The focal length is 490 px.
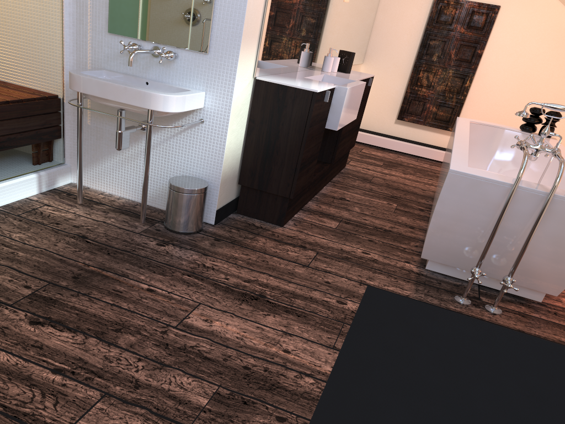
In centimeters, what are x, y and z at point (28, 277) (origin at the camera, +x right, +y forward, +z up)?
(-108, 209, -20)

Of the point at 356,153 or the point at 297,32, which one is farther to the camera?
the point at 356,153

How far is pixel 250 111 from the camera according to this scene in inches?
111

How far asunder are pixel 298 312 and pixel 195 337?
51cm

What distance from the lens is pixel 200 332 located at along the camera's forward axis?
1955 mm

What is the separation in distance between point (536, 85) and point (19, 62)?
15.8 feet

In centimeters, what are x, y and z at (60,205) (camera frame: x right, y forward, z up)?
(-127, 280, 15)

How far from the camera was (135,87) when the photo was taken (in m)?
2.38

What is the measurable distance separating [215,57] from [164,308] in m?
1.32

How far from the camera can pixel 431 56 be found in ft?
17.3

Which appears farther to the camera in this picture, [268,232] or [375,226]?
[375,226]

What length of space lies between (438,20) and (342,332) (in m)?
4.25

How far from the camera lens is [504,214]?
7.59ft

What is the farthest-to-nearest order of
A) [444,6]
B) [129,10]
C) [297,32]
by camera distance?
[444,6] > [297,32] > [129,10]

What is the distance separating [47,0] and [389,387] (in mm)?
2761

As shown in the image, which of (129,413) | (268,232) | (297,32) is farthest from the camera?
(297,32)

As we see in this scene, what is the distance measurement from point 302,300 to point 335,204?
1437mm

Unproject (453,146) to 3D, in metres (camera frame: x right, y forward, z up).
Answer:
(1.02, 2.91, 0.51)

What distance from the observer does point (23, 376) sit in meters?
1.59

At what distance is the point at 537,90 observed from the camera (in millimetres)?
5110

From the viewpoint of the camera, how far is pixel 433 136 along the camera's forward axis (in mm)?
5614

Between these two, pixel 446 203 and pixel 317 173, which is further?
pixel 317 173

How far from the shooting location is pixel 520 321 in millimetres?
2472
